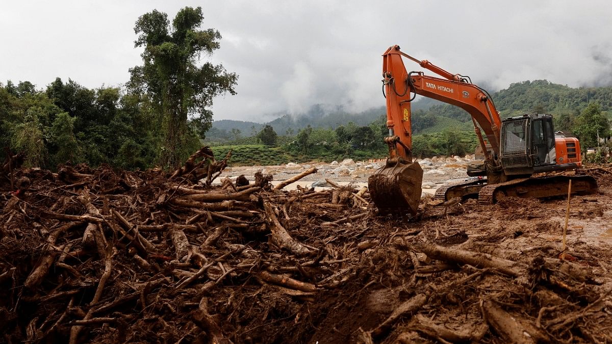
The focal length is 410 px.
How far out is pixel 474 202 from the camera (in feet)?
31.6

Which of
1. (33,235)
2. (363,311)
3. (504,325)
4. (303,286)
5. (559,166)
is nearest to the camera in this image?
(504,325)

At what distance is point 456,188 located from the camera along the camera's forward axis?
10625mm

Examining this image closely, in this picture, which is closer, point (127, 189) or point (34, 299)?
point (34, 299)

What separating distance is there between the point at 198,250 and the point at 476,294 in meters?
3.30

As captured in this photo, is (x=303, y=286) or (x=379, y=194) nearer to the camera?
(x=303, y=286)

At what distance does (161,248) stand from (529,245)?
15.3 feet

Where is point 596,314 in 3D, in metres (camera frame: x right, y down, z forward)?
(1.74, 0.86, 2.43)

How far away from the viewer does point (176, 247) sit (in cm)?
512

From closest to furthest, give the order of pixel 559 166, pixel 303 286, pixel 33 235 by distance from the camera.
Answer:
pixel 303 286 < pixel 33 235 < pixel 559 166

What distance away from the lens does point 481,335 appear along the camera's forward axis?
2.41 metres

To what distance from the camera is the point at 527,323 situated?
2.38 m

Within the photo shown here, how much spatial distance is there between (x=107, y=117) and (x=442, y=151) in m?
48.4

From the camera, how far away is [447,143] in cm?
6025

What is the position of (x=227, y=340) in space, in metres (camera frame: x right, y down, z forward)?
(-0.63, 1.36, 3.27)

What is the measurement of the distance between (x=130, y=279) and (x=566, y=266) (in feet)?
13.4

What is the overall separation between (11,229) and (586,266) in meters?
6.18

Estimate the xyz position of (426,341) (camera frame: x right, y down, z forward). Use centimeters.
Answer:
(74, 104, 249)

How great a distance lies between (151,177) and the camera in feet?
27.5

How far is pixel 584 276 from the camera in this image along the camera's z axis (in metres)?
2.82

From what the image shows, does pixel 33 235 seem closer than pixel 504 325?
No

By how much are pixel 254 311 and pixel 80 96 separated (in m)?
23.6

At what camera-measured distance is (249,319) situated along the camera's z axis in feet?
12.0
